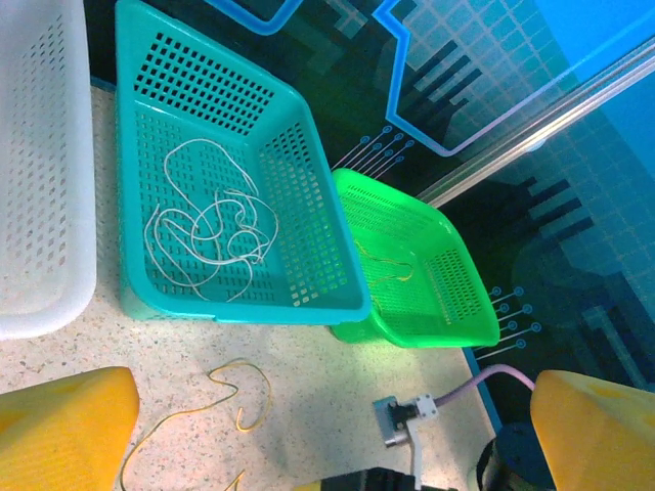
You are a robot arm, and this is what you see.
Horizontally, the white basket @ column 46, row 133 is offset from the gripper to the left.
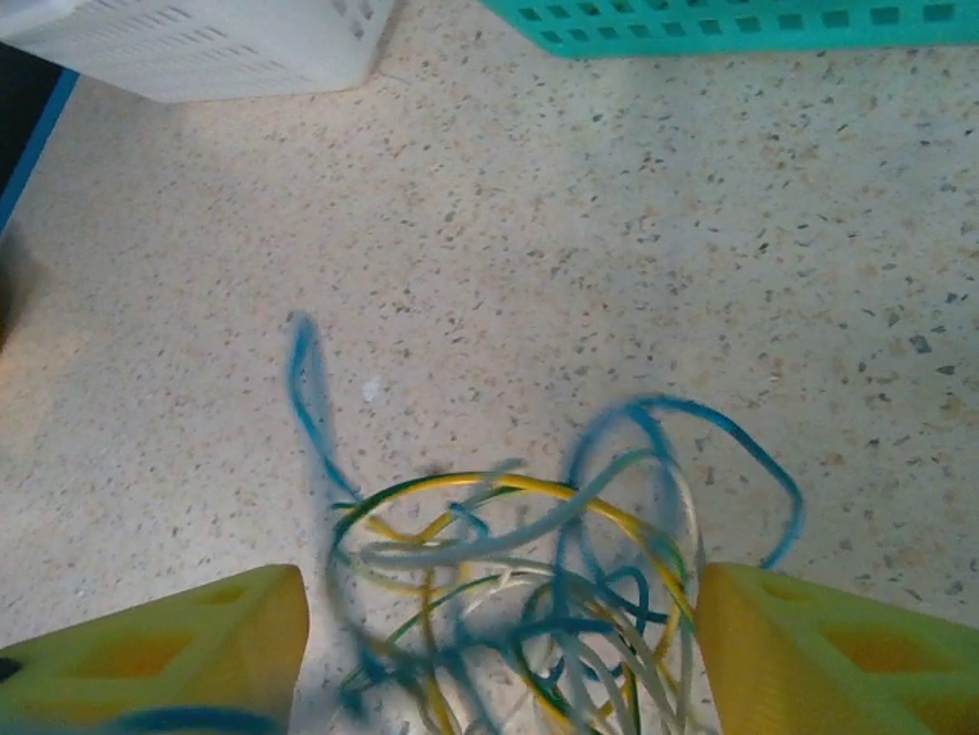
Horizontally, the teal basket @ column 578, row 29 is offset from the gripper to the right.
